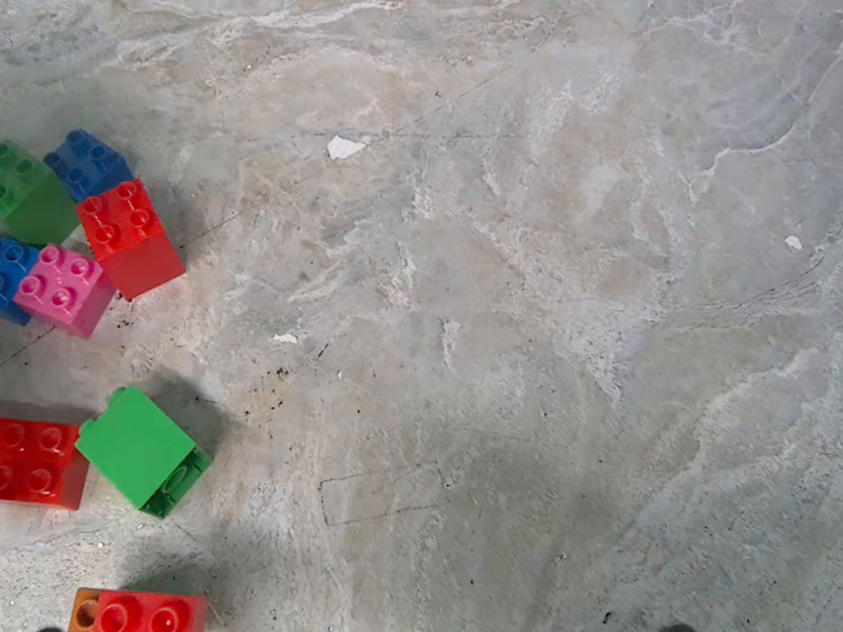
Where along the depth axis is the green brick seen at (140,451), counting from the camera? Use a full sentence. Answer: The camera is separated from the green brick seen at (140,451) by 23.3 centimetres.
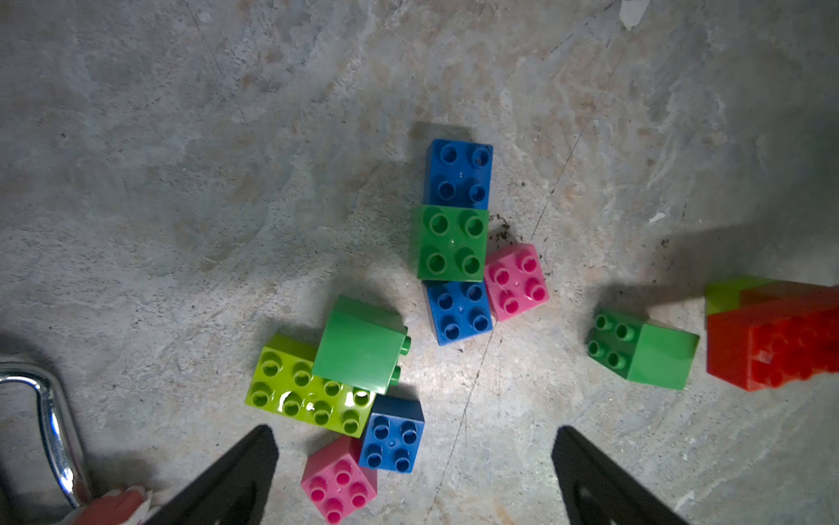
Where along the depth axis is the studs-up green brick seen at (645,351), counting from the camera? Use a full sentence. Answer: The camera is separated from the studs-up green brick seen at (645,351) by 16.6 centimetres.
